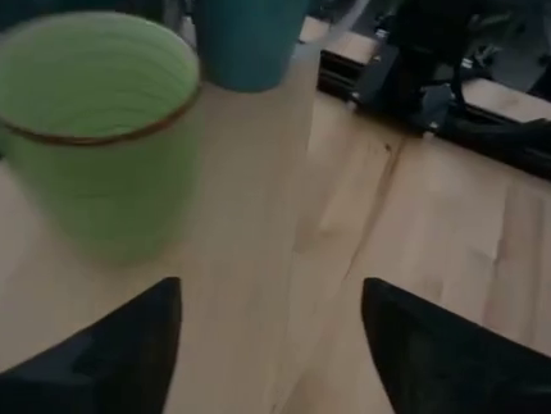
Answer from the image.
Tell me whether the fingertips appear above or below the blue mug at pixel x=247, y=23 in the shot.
In the shot, the fingertips are below the blue mug at pixel x=247, y=23.
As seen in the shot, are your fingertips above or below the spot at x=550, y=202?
In the shot, the fingertips are below the spot at x=550, y=202.
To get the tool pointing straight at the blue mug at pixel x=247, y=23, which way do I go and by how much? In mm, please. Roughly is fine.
For a straight-on approach to the blue mug at pixel x=247, y=23, shift the end effector 6 millimeters left and 91 millimeters up.
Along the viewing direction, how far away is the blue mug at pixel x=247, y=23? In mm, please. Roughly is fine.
The scene depth at the blue mug at pixel x=247, y=23 is 285 millimeters.
